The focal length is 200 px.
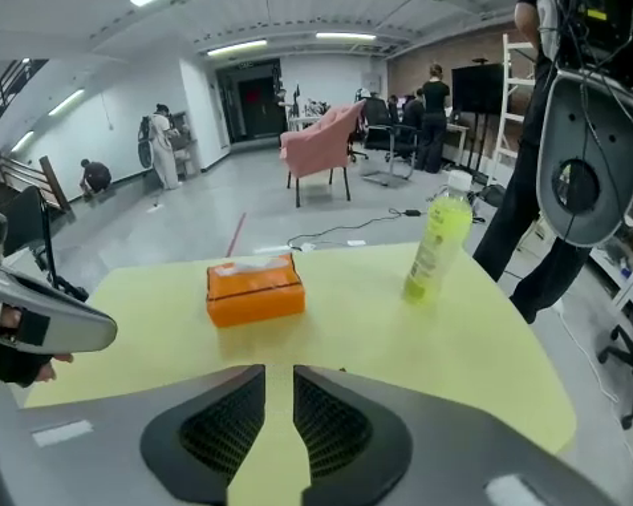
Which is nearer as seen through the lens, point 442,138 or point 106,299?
point 106,299

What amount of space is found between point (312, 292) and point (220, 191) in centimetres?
247.0

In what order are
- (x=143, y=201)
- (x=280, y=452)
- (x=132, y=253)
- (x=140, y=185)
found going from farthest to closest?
(x=140, y=185)
(x=143, y=201)
(x=132, y=253)
(x=280, y=452)

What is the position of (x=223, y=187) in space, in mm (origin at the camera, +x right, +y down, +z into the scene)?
(-1228, -904, 2473)

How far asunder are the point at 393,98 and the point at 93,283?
14.740 ft

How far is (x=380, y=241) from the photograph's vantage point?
4.255 feet

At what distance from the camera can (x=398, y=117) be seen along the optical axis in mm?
3003

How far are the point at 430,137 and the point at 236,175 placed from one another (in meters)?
3.009

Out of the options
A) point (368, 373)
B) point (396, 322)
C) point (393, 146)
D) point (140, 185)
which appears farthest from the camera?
point (140, 185)

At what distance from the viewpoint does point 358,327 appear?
1.005 feet

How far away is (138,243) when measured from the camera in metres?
1.405

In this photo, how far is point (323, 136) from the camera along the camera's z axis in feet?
4.895

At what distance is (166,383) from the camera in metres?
0.206

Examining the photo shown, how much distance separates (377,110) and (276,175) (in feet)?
5.008

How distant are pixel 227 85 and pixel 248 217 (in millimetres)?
5375

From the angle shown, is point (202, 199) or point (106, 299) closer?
point (106, 299)

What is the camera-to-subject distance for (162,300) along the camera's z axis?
1.096ft

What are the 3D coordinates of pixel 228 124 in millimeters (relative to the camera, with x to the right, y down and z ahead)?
(-2355, -3755, 4890)

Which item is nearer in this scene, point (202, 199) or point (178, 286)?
point (178, 286)

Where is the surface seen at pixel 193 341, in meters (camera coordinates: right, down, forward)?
(-0.198, 0.146, 0.269)

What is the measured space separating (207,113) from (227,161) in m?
1.232

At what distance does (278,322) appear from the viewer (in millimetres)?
311

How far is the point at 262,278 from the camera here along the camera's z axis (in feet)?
0.944
